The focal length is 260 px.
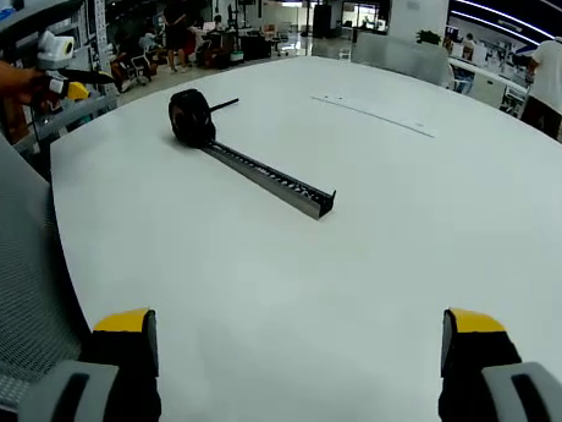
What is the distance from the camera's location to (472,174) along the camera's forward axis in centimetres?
33.3

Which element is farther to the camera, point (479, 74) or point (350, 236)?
point (479, 74)

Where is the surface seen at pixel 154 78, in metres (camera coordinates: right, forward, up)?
(-2.325, 3.780, 2.295)

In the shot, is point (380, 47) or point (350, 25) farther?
point (350, 25)

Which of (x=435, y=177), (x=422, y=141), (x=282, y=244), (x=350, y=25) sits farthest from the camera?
(x=350, y=25)

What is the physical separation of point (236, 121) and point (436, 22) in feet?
20.331

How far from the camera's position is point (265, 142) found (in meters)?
0.397

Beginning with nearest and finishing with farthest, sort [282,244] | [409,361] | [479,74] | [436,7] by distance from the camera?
[409,361], [282,244], [479,74], [436,7]

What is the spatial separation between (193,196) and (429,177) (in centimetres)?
32.0

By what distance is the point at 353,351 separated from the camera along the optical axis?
0.163m

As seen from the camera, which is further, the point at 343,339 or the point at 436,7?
the point at 436,7

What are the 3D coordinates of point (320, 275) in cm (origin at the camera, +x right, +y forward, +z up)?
(3.3, 21.6, -5.6)

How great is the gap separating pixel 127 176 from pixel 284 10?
6468 millimetres

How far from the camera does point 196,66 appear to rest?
4.173 metres

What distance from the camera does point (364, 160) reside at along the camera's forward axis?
0.355 m

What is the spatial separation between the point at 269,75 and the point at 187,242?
0.710 meters

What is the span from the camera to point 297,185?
0.947 feet

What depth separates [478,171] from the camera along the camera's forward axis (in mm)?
340

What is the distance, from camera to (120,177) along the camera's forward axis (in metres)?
0.329

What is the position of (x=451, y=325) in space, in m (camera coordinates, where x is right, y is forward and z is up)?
(0.062, 0.073, -0.044)

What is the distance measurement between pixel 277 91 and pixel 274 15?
235.16 inches

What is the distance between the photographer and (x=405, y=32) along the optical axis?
4.298 metres

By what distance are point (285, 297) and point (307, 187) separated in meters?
0.130
